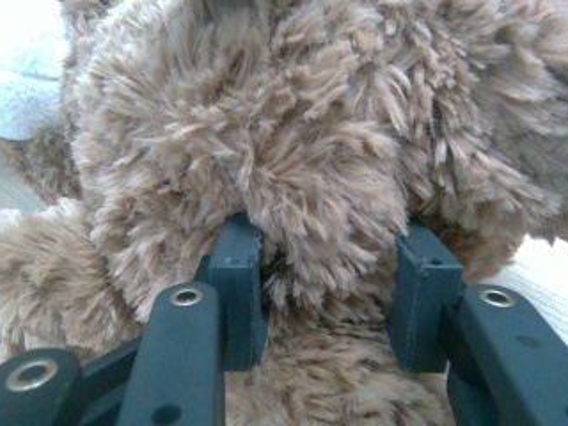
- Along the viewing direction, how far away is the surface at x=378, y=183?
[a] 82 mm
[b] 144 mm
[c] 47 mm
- [a]
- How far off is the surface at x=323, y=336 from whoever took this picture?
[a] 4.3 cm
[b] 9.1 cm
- [b]
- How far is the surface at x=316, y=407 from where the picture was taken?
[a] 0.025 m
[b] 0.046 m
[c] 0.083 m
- [c]
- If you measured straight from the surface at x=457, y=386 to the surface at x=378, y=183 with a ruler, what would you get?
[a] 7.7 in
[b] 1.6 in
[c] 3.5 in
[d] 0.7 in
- [b]
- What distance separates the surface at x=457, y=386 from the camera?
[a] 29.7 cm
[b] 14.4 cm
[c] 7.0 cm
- [c]
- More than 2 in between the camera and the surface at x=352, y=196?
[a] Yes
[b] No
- [a]
